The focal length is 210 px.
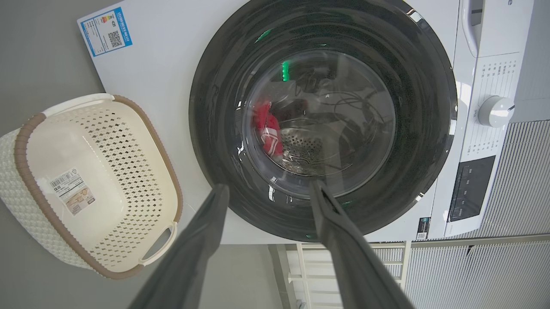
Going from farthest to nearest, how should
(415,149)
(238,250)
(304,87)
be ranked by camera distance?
(238,250) > (304,87) > (415,149)

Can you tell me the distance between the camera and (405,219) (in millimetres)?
446

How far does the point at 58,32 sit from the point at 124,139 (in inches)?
8.84

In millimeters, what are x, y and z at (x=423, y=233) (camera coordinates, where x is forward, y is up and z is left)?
(456, -187, -332)

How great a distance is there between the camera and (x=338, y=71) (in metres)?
0.374

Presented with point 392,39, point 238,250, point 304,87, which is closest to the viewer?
point 392,39

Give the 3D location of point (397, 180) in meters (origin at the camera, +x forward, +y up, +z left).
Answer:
(0.383, -0.057, -0.226)

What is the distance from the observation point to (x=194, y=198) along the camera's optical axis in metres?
0.509

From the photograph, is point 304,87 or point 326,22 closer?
point 326,22

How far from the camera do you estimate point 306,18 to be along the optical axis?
0.997 feet

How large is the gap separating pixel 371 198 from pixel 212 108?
0.345 metres

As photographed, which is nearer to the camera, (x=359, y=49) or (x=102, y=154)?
(x=359, y=49)

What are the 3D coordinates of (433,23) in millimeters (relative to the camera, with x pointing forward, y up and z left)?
(299, 186, -235)

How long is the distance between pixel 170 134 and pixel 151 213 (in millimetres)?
177

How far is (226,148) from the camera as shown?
1.334 feet

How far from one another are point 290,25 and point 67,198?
18.95 inches

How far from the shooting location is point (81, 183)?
38.6cm

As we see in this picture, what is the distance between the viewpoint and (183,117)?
42.5 cm

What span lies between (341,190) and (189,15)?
433 millimetres

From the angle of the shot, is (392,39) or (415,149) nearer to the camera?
(392,39)

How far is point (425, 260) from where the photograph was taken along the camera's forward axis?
1.297m

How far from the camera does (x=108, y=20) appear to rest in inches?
14.51

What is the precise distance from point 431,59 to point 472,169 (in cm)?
25.0
